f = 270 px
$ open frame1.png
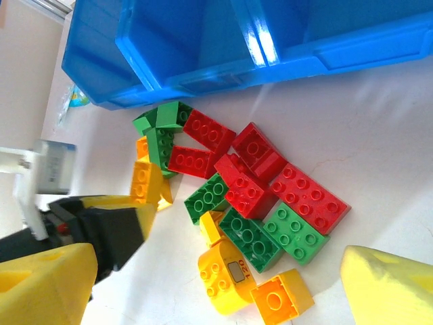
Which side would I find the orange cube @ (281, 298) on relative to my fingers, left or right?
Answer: right
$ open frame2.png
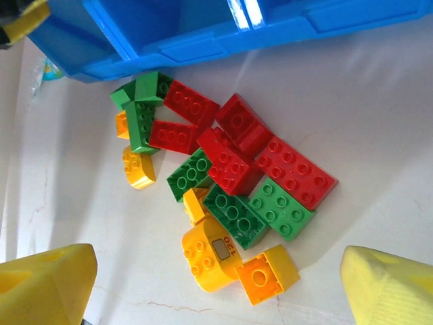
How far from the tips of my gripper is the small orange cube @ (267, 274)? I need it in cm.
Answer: ~12.7 cm
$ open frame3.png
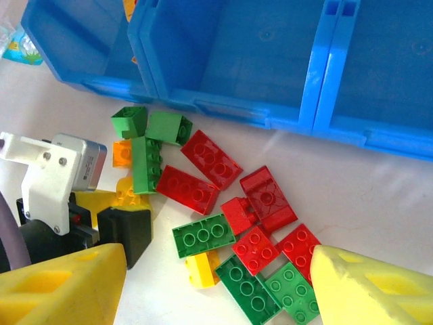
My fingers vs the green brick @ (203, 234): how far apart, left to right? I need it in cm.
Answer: 1.5 cm left
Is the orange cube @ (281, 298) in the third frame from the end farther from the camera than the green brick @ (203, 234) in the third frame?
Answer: no
